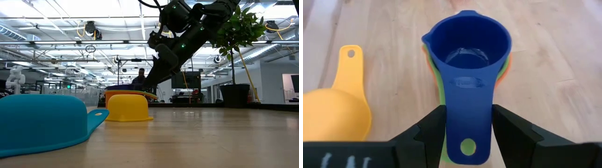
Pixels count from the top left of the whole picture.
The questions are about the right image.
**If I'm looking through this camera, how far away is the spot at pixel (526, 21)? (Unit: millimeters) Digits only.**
242

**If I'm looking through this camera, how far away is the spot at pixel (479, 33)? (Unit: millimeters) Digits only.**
136

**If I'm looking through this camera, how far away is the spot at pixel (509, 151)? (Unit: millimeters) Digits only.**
80

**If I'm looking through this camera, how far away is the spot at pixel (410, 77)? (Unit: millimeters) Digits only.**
192

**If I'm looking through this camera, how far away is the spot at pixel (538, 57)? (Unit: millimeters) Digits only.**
210

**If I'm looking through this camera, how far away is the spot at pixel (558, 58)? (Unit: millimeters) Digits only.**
210

